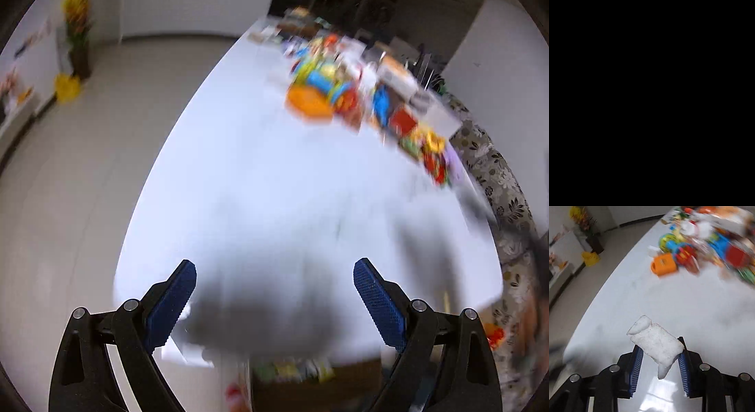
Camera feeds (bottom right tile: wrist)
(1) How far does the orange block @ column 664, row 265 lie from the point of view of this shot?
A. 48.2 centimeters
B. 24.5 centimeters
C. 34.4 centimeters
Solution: C. 34.4 centimeters
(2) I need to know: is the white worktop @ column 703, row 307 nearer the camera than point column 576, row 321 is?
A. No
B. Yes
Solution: B. Yes
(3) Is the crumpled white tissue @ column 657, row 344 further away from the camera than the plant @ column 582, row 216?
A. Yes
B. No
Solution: B. No
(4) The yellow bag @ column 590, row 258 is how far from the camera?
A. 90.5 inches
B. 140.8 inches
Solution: A. 90.5 inches
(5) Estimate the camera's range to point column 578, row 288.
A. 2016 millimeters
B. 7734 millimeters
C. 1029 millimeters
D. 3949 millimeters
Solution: A. 2016 millimeters
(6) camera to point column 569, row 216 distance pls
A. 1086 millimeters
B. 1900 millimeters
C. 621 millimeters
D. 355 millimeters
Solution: B. 1900 millimeters
